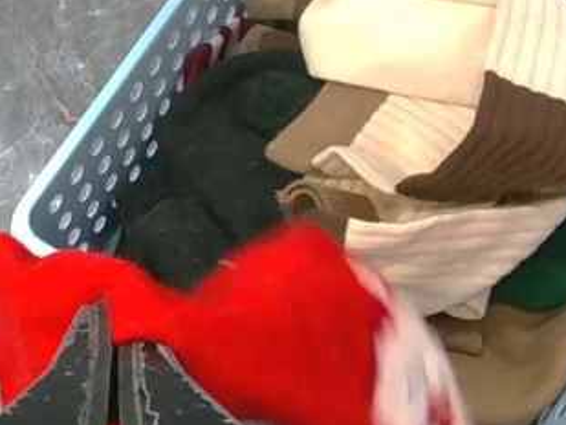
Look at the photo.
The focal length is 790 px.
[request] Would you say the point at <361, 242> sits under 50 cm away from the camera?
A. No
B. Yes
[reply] B
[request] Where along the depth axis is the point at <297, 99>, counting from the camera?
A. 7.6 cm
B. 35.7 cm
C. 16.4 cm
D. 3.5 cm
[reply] B
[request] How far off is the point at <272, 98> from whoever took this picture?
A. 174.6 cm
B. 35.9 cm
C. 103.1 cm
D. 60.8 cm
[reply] B
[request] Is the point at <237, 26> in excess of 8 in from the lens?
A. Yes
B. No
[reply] A
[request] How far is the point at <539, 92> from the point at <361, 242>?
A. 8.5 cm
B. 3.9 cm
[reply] A
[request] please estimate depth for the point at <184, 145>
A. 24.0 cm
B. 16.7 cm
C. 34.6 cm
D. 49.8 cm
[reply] C
